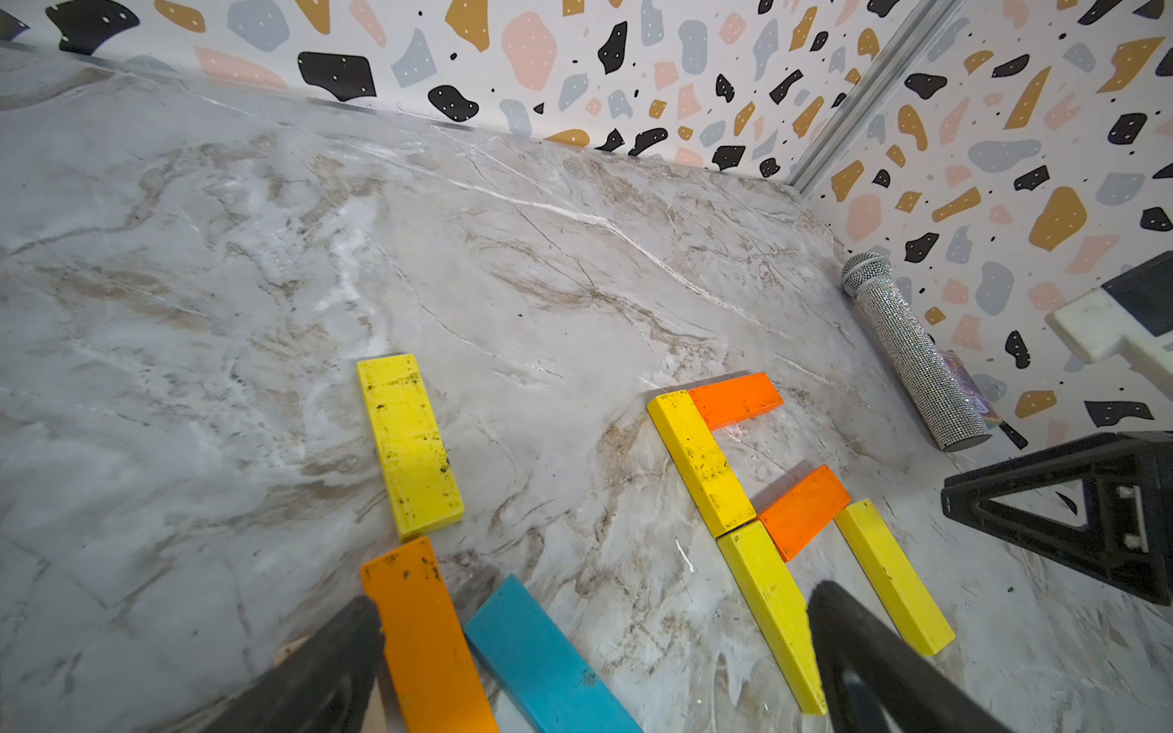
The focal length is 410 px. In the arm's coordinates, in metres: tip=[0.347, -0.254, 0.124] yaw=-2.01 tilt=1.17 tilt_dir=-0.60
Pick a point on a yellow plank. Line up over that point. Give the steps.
Yellow plank: at (413, 456)
Going straight down, the gripper lands at: (493, 664)
Error right in the image ~ -0.050 m
Error up in the image ~ 0.077 m
Image right, in the arm's axes = (cos(yaw), sin(yaw)) = (cos(-2.01), sin(-2.01)) = (-0.425, -0.905)
Image up, in the arm's axes = (-sin(yaw), cos(yaw)) = (0.905, -0.425)
Move = error right * image right + error up * image up = -0.050 * (-0.425, -0.905) + 0.077 * (0.905, -0.425) = (0.091, 0.013) m
Goal = tip + move = (0.347, -0.254) + (0.091, 0.013) = (0.438, -0.241) m
Length of the move = sqrt(0.091**2 + 0.013**2) = 0.092 m
Already lined up (within 0.02 m)? 0.092 >= 0.02, so no
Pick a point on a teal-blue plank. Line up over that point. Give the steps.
Teal-blue plank: at (551, 683)
Going straight down, the gripper lands at: (493, 664)
Error right in the image ~ 0.025 m
Error up in the image ~ -0.006 m
Image right, in the arm's axes = (cos(yaw), sin(yaw)) = (cos(-2.01), sin(-2.01)) = (-0.425, -0.905)
Image up, in the arm's axes = (-sin(yaw), cos(yaw)) = (0.905, -0.425)
Move = error right * image right + error up * image up = 0.025 * (-0.425, -0.905) + (-0.006) * (0.905, -0.425) = (-0.016, -0.020) m
Goal = tip + move = (0.347, -0.254) + (-0.016, -0.020) = (0.331, -0.274) m
Length of the move = sqrt((-0.016)**2 + (-0.020)**2) = 0.026 m
Already lined up (within 0.02 m)? 0.026 >= 0.02, so no
